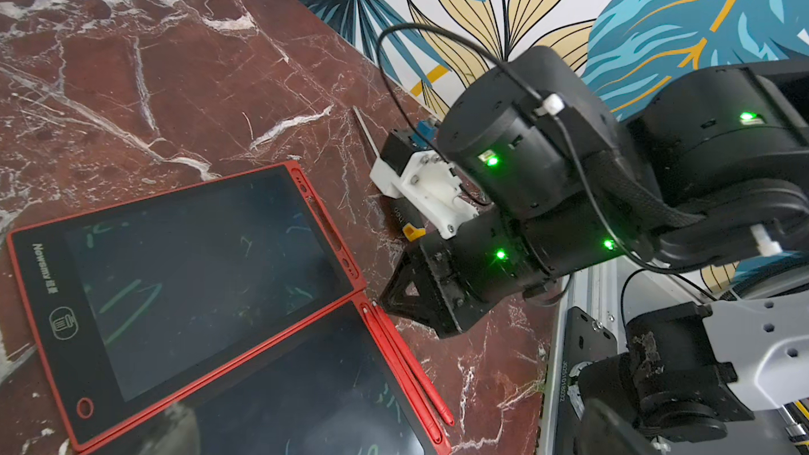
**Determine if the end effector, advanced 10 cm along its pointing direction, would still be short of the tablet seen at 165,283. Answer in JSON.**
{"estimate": true}

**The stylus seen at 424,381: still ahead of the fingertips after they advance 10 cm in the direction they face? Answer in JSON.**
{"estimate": true}

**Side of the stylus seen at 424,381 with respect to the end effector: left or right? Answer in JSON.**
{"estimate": "right"}

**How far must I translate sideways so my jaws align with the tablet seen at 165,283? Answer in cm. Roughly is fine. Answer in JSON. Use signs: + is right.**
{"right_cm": -16}

